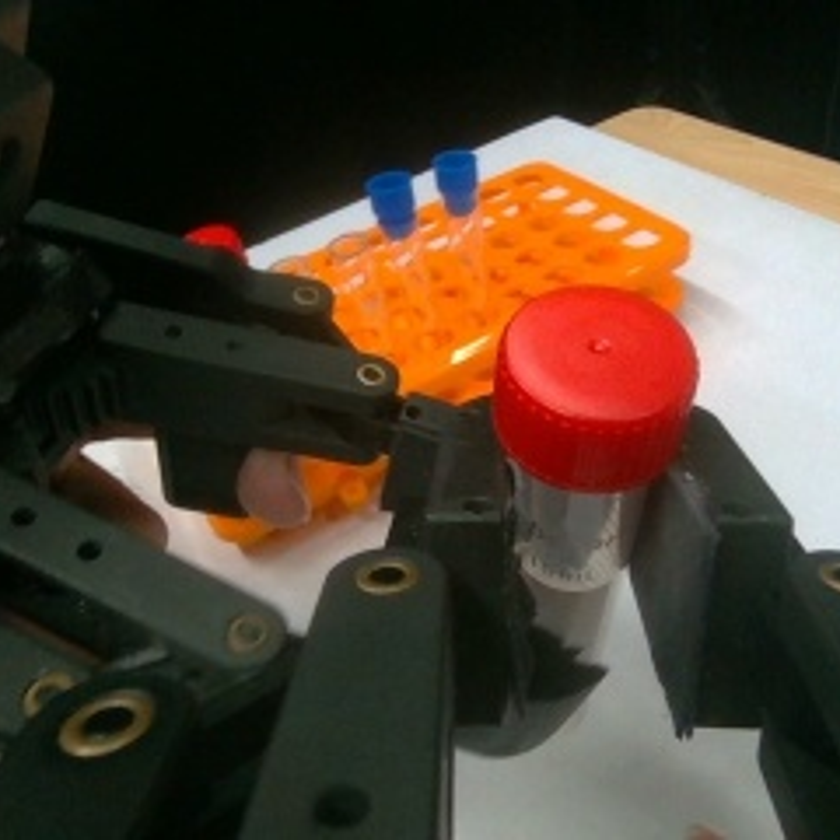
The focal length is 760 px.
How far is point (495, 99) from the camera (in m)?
1.212
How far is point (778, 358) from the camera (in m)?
0.347
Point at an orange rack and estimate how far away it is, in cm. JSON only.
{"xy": [565, 236], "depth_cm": 36.3}
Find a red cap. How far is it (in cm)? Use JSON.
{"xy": [596, 362], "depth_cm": 7.0}
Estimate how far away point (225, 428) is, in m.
0.139
